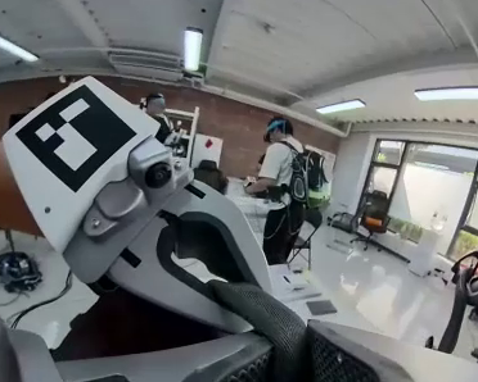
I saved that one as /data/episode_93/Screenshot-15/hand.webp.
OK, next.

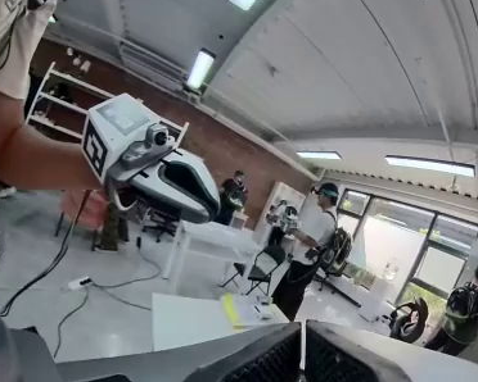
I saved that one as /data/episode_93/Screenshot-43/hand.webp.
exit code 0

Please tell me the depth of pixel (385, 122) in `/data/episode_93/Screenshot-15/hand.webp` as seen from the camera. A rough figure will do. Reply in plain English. The depth is 3.6 m.
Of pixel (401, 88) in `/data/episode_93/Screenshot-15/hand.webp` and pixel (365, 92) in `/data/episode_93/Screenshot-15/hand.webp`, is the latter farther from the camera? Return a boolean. True
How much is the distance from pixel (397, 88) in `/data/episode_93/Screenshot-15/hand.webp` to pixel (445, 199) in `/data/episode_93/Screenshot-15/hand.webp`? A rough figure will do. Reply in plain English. Estimated: 2.2 m.
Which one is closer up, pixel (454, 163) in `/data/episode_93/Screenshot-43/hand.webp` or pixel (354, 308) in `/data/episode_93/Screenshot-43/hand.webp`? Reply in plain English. Pixel (454, 163) in `/data/episode_93/Screenshot-43/hand.webp` is closest.
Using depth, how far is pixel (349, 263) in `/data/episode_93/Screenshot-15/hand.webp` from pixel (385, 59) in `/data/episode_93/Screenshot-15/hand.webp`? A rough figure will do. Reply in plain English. Straight line: 3.0 m.
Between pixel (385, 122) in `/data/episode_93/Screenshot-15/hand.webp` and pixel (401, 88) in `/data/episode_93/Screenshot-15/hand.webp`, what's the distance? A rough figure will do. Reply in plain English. Just about 1.8 m.
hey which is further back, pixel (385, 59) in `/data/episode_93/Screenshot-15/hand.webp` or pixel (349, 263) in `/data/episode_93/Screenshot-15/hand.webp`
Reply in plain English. Pixel (349, 263) in `/data/episode_93/Screenshot-15/hand.webp`.
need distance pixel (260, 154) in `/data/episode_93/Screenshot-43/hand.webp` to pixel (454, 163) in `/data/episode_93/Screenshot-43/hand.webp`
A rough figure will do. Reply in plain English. Looks like 4.1 m.
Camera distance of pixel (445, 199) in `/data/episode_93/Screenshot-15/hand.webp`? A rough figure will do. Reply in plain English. Somewhere near 2.3 m.
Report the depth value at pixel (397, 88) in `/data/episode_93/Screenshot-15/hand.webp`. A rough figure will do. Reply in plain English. Roughly 2.2 m.
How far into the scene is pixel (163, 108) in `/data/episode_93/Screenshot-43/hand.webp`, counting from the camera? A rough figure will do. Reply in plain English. That's 4.3 m.
